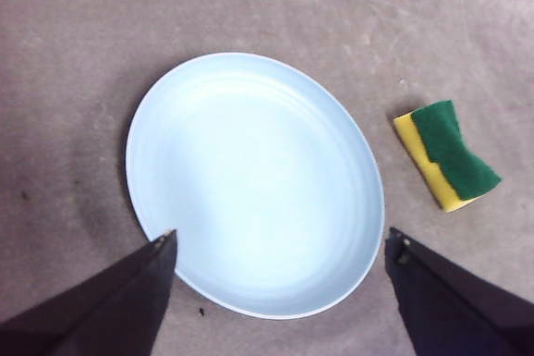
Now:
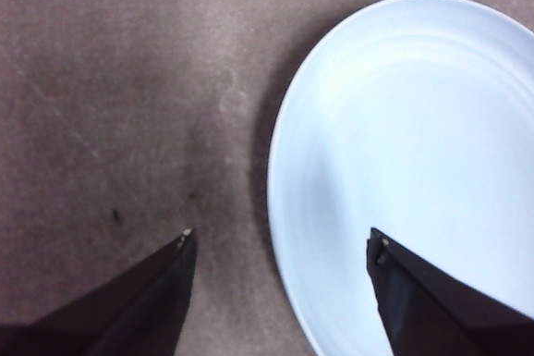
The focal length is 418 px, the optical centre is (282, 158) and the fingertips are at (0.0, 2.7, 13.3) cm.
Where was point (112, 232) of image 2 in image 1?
[22, 205]
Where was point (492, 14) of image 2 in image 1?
[284, 66]
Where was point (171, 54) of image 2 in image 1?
[58, 94]
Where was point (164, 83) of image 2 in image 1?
[54, 113]
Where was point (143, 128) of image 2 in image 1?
[40, 141]
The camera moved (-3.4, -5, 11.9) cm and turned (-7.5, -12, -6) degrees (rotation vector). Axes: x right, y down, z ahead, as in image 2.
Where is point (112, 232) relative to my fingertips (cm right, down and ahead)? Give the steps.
Same point in image 1: (22, 205)
Lens distortion: small
With the camera's turn undone = (22, 205) rotated by (7.5, 12, 6) degrees = (131, 128)
Shift in y = 128 - 232 = -104 px
Pixels from centre = 128 - 158 = -30 px
Depth = (focal length * move down - pixels from centre * move ahead) / shift = (418 * (-5) - (-30) * 11.9) / (-104) = (-2090 - (-357)) / (-104) = -1733 / (-104) = 16.7 cm
Right of the camera = (x - centre x) * depth / focal length = (112 - 282) * 16.7 / 418 = -6.8 cm
Down from the camera = (y - centre y) * depth / focal length = (232 - 158) * 16.7 / 418 = 3.0 cm
From the fingertips = (right, down, depth) - fingertips = (-6.8, 3.0, 16.7) - (0.0, 2.7, 13.3) = (-6.8, 0.3, 3.4) cm
Between the fingers? no
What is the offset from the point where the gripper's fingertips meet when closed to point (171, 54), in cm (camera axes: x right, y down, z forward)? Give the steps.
Same point in image 1: (58, 94)
Lens distortion: small
With the camera's turn undone = (58, 94) rotated by (7.5, 12, 6) degrees = (166, 26)
Shift in y = 26 - 54 = -28 px
Pixels from centre = 26 - 158 = -132 px
Depth = (focal length * move down - pixels from centre * move ahead) / shift = (418 * (-5) - (-132) * 11.9) / (-28) = (-2090 - (-1570.8)) / (-28) = -519.2 / (-28) = 18.5 cm
Right of the camera = (x - centre x) * depth / focal length = (171 - 282) * 18.5 / 418 = -4.9 cm
Down from the camera = (y - centre y) * depth / focal length = (54 - 158) * 18.5 / 418 = -4.6 cm
From the fingertips = (right, down, depth) - fingertips = (-4.9, -4.6, 18.5) - (0.0, 2.7, 13.3) = (-4.9, -7.3, 5.2) cm
Between the fingers? no
